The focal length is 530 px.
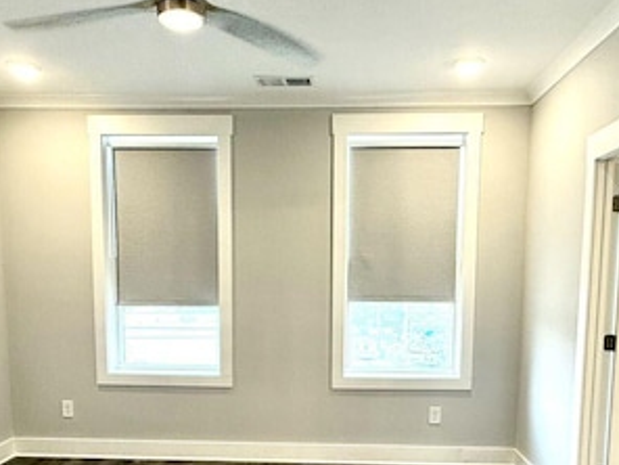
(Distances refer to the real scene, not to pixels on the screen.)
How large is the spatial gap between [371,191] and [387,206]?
0.53 feet

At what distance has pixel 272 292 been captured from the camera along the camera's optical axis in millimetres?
3880

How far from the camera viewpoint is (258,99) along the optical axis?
3957mm

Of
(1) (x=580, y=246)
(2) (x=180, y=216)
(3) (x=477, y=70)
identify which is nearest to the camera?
(1) (x=580, y=246)

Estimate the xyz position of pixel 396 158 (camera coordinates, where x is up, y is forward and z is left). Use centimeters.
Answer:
(49, 396, -64)

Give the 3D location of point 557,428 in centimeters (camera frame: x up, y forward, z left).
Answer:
(-119, 298, -150)

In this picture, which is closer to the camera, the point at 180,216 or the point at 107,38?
the point at 107,38

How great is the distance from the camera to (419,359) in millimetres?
3836

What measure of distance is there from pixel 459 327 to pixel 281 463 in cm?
166

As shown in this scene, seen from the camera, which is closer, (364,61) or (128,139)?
(364,61)

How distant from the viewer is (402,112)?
154 inches

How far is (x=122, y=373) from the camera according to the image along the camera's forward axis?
3928 millimetres

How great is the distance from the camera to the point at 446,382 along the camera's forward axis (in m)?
3.70

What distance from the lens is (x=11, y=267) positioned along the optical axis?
4028 millimetres

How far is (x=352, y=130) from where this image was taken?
3909 mm

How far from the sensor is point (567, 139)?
125 inches

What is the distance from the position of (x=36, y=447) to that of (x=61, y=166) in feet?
6.95

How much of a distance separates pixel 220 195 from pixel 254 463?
1.99m

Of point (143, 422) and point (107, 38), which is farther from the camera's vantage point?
point (143, 422)

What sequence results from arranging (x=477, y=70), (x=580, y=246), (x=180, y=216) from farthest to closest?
(x=180, y=216)
(x=477, y=70)
(x=580, y=246)

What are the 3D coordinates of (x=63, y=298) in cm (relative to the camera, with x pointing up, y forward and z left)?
(-53, 399, 183)

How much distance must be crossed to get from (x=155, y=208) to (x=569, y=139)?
9.20 feet

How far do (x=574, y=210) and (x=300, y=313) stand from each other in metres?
1.91
